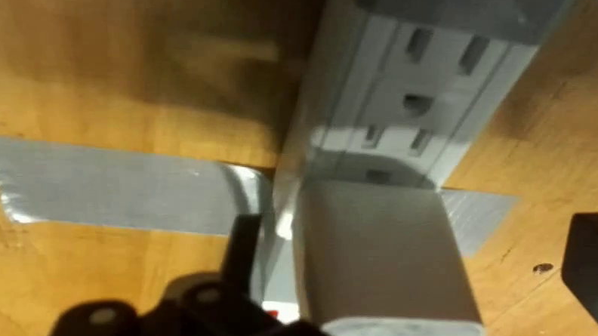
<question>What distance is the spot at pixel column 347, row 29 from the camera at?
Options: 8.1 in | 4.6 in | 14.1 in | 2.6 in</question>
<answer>4.6 in</answer>
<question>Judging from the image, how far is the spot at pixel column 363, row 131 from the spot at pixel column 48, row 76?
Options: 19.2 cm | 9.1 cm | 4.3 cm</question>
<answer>9.1 cm</answer>
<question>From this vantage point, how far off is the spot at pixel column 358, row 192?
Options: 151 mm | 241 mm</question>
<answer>151 mm</answer>
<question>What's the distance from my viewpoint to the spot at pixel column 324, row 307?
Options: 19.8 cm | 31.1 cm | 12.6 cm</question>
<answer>12.6 cm</answer>
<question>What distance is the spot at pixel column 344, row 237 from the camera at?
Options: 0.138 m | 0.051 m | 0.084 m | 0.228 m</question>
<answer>0.138 m</answer>
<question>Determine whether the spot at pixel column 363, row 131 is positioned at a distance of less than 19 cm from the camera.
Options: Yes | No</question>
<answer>Yes</answer>
